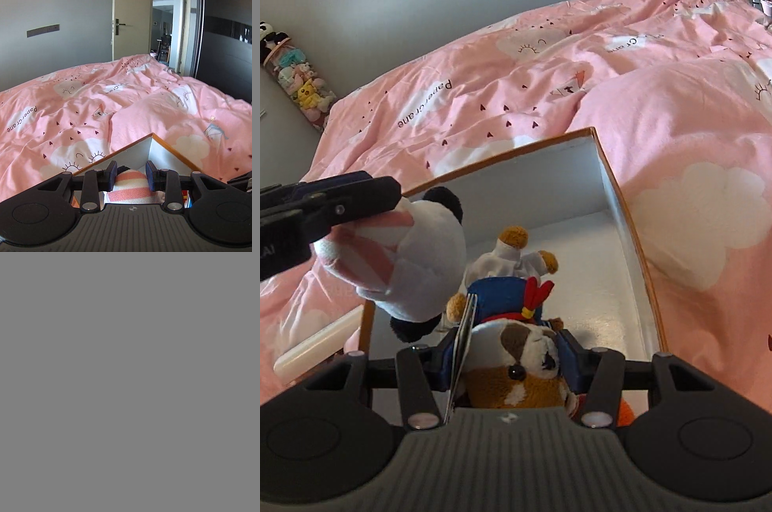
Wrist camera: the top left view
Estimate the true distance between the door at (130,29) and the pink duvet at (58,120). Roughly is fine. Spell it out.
Eighty inches
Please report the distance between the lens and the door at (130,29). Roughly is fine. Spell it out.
Seventy-four inches
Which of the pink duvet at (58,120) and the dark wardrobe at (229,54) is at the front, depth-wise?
The pink duvet
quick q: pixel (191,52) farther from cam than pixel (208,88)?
Yes
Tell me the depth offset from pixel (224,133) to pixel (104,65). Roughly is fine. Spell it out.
Twenty-nine inches
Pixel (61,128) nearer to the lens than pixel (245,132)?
No
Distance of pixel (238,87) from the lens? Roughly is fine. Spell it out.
Fifty-four inches
